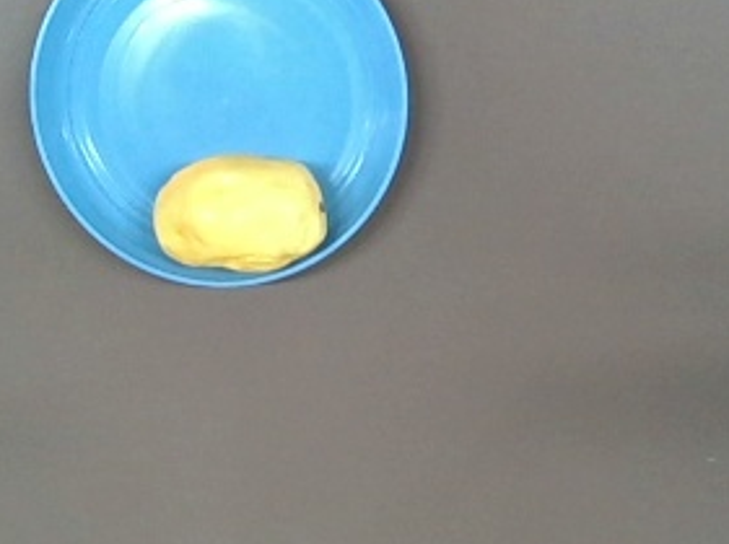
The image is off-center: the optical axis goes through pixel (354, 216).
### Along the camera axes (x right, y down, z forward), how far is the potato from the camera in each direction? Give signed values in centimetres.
(-5.4, -0.1, 51.6)

